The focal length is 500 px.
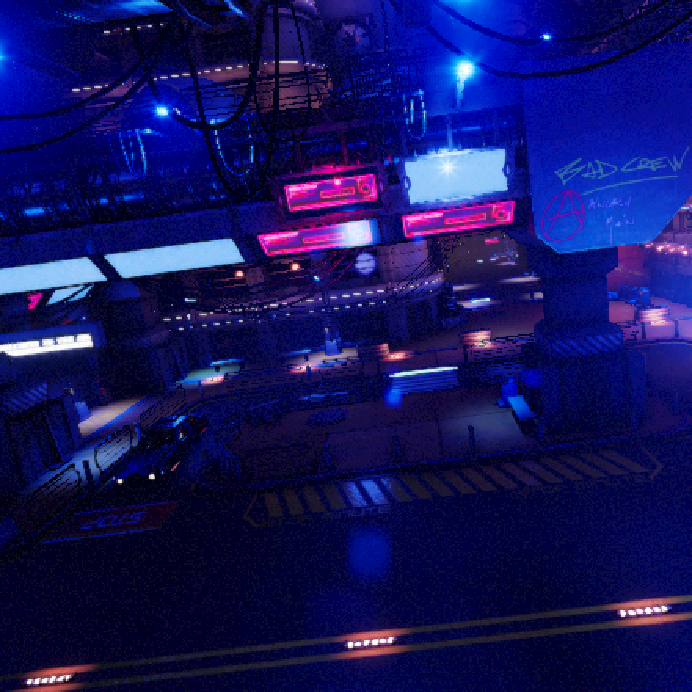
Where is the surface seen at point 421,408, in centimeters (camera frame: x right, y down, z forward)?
(380, 301, 2466)

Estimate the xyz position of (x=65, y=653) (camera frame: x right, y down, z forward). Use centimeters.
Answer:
(-677, 749, 1403)

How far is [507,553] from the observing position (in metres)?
13.9

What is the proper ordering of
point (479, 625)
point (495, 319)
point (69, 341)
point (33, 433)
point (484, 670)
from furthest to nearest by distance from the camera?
point (495, 319)
point (33, 433)
point (69, 341)
point (479, 625)
point (484, 670)

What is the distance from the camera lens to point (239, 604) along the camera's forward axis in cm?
1431

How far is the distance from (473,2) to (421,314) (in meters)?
22.0

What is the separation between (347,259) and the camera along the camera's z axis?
124ft

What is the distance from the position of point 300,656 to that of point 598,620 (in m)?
6.76

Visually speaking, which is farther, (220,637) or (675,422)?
(675,422)

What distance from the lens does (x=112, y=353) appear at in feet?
124

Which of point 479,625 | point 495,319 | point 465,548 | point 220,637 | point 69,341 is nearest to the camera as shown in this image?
point 479,625

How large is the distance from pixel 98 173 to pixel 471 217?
42.1 feet

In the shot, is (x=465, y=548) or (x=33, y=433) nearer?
(x=465, y=548)

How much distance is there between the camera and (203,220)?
1737 centimetres

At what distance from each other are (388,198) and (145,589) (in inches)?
538

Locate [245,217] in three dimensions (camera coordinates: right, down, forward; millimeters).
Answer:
(-3288, -4384, 17146)

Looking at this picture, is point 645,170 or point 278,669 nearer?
point 278,669

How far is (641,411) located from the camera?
19114 millimetres

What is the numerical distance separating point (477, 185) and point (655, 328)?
73.2 ft

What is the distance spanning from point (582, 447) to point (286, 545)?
36.5 feet

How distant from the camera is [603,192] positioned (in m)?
15.2

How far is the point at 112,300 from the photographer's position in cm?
3606

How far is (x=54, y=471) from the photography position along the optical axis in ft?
83.5
